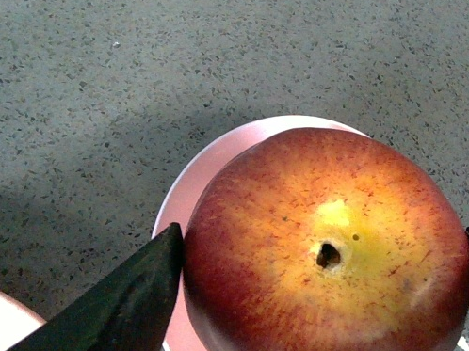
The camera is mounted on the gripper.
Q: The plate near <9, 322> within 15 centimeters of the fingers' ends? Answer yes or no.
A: Yes
